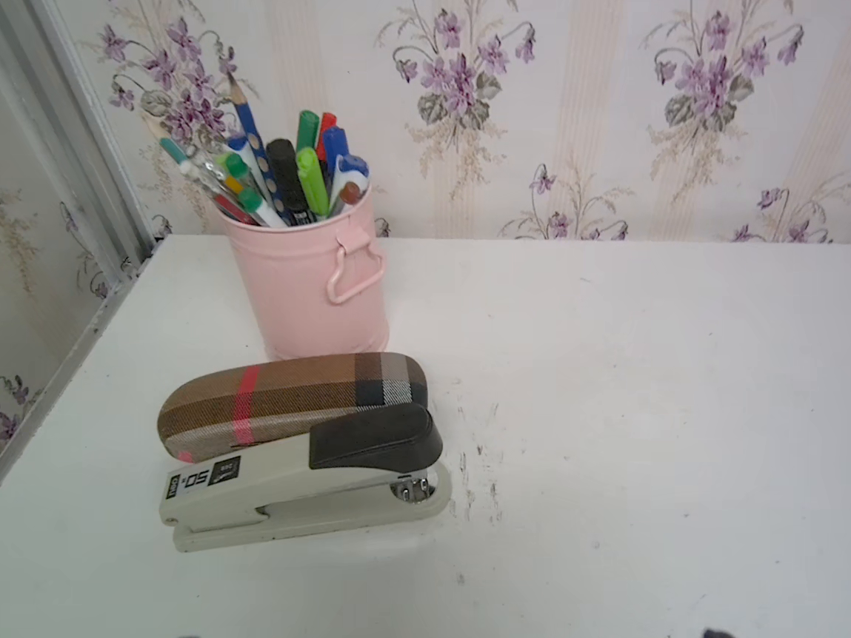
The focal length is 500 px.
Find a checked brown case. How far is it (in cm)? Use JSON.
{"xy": [289, 401], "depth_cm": 28.3}
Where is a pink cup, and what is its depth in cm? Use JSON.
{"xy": [311, 286], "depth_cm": 29.2}
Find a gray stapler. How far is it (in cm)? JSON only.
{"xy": [304, 486], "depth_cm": 25.4}
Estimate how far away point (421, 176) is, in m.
0.461
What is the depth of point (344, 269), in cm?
29.4
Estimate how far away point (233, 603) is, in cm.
25.2
